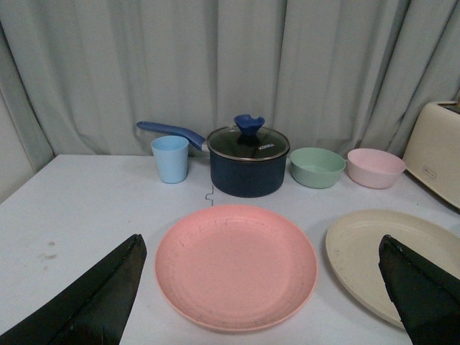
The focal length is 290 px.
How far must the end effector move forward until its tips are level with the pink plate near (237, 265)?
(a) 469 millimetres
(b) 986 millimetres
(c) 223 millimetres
(c)
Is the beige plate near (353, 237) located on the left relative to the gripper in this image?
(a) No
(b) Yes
(a)
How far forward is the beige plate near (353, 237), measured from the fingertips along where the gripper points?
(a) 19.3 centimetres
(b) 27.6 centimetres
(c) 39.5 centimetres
(b)
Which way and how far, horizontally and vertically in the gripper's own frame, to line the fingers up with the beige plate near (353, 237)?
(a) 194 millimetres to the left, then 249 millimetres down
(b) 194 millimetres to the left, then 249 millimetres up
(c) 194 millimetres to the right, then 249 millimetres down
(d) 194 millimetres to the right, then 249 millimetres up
(c)
